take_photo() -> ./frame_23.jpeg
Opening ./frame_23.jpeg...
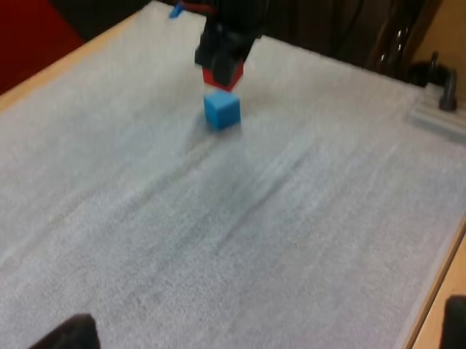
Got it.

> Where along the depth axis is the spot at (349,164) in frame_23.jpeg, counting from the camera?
600 mm.
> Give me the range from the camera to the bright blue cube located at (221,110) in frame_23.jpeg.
636 mm.
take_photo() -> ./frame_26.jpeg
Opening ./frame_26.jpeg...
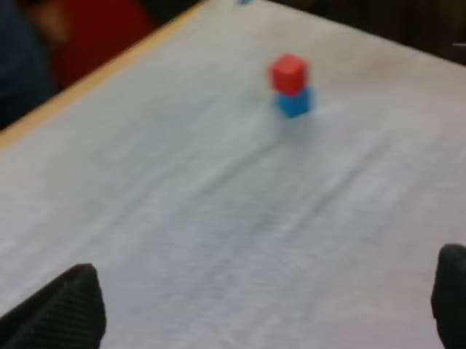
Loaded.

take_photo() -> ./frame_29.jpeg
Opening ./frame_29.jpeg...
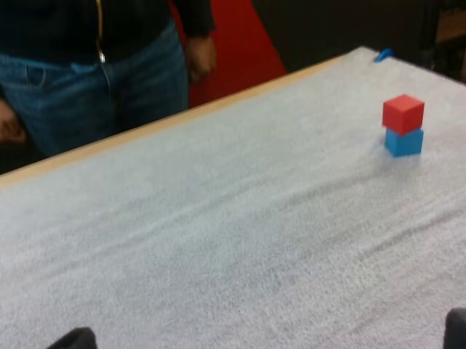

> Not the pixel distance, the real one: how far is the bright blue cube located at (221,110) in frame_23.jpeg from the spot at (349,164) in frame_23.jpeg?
195 mm.
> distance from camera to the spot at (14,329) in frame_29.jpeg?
508 mm.
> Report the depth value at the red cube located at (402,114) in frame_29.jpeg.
607 mm.
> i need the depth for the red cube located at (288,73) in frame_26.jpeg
561 mm.
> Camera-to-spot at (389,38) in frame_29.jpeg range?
1322 mm.
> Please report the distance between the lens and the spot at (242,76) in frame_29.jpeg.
1173 mm.
